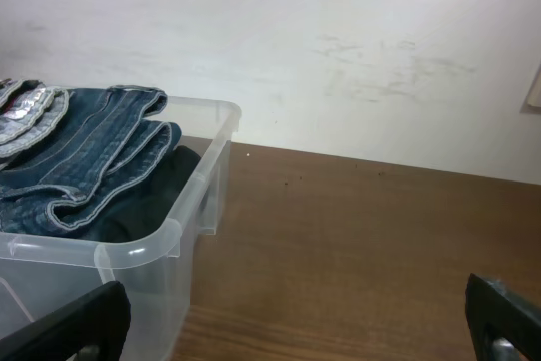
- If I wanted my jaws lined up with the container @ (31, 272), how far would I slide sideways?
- left 14.3cm
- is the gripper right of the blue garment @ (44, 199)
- yep
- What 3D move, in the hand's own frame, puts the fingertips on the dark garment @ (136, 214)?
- left 11.6cm, down 5.9cm, forward 14.7cm
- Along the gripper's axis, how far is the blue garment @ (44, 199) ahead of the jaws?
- 11.6cm
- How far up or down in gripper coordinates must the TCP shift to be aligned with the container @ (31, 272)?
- down 5.2cm
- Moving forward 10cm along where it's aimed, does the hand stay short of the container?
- nope
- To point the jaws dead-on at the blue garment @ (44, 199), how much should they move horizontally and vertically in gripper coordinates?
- left 15.9cm, down 2.9cm
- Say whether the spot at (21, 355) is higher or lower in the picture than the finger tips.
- lower
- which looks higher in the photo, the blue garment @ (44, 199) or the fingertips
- the blue garment @ (44, 199)
